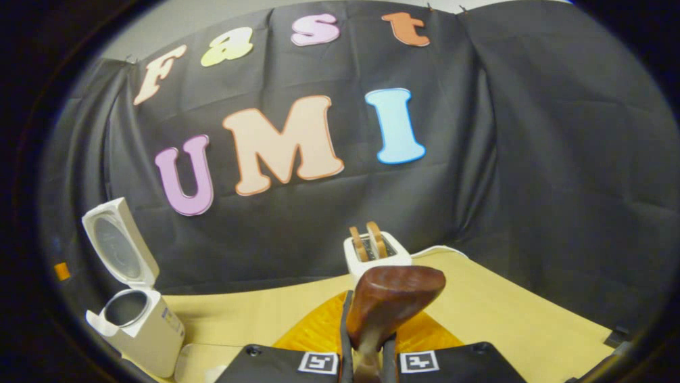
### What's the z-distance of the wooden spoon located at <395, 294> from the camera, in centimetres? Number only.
6.1

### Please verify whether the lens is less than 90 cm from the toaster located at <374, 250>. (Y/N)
Y

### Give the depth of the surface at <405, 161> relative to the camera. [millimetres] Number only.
686

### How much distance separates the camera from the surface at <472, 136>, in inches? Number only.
26.4

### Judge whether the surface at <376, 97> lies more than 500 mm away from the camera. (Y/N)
Y

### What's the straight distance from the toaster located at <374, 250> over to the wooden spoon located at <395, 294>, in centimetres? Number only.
39.6

